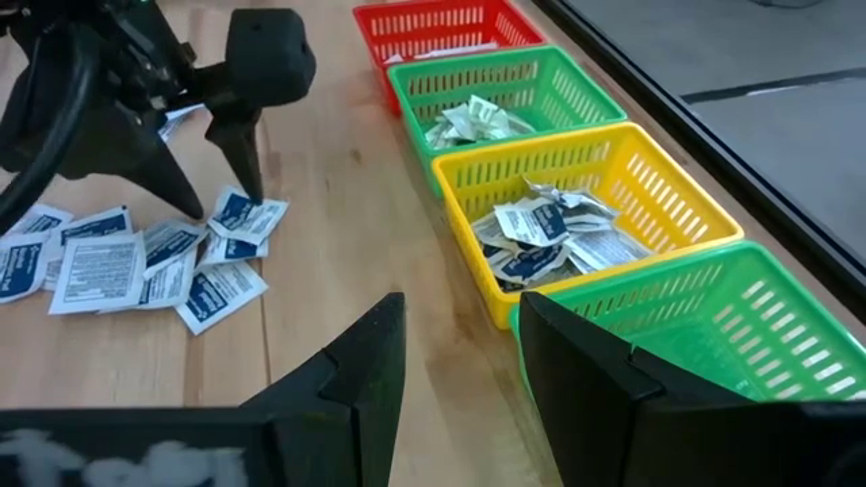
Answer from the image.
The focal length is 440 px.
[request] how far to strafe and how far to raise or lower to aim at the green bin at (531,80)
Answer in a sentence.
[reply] Go 7.8 cm right and 5.3 cm up.
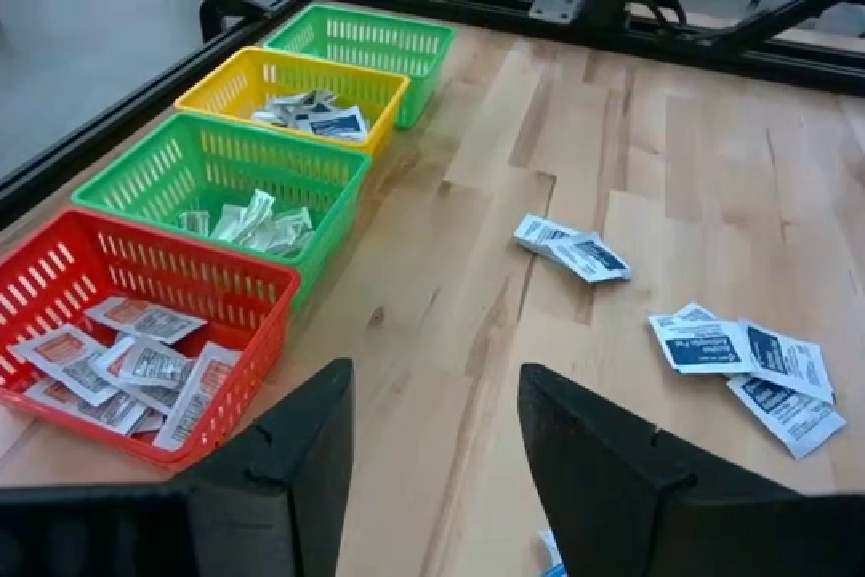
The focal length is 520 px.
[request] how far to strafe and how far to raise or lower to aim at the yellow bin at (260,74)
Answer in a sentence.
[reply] Go 13.2 cm left and 8.6 cm up.
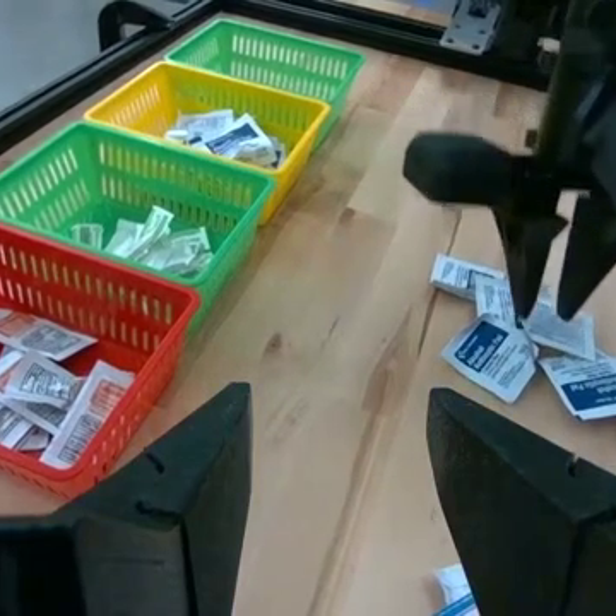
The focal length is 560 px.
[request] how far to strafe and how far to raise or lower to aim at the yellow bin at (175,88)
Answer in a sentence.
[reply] Go 11.3 cm left and 7.5 cm up.
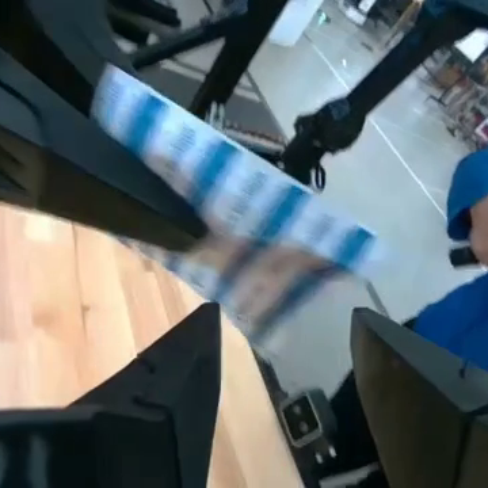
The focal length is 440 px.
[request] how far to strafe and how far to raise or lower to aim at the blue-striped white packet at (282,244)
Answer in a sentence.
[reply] Go 0.3 cm left and 2.1 cm up.
